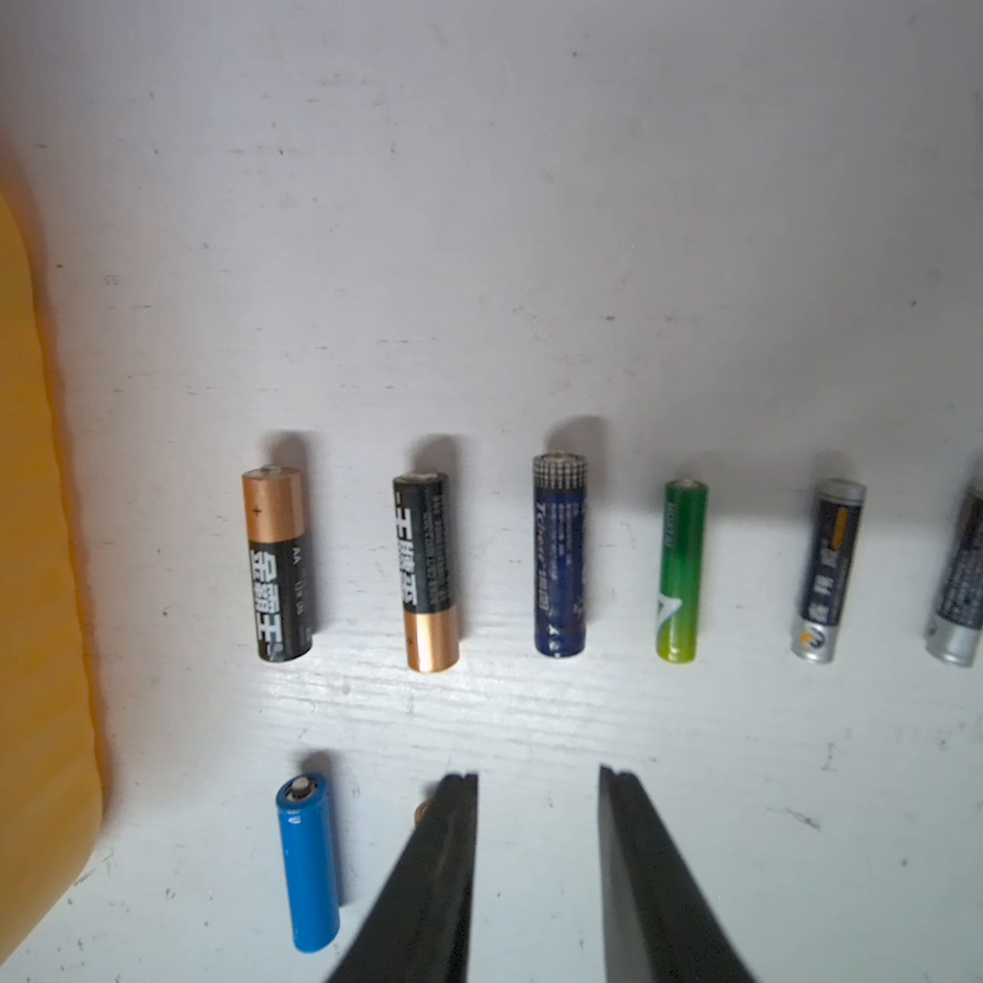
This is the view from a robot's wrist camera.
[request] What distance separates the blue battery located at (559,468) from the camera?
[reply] 5.0 inches or so.
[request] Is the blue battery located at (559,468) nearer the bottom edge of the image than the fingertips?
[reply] No.
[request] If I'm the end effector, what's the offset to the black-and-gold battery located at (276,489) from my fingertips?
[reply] 2.5 inches to the left, 1.0 inches up and 2.4 inches forward in the hand's frame.
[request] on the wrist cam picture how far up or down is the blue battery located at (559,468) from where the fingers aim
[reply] The blue battery located at (559,468) is 1.4 inches up.
